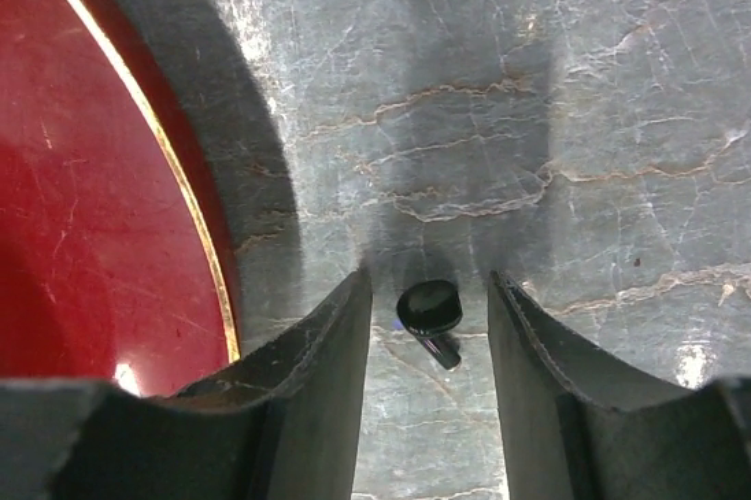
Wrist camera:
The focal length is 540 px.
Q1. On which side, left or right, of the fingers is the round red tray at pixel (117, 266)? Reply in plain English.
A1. To reach the round red tray at pixel (117, 266), the hand has to go left.

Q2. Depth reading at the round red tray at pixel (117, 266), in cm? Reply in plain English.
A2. The distance between the lens and the round red tray at pixel (117, 266) is 14.7cm.

